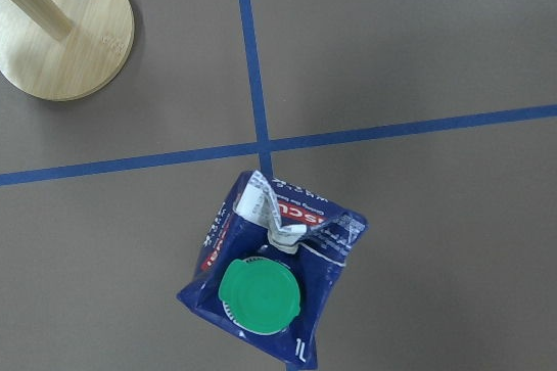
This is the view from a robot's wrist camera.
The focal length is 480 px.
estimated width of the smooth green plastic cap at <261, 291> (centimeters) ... 3.4
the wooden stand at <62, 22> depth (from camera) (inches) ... 15.6
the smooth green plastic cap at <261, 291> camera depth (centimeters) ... 20.3
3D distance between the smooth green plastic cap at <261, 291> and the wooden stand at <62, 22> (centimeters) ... 30.2
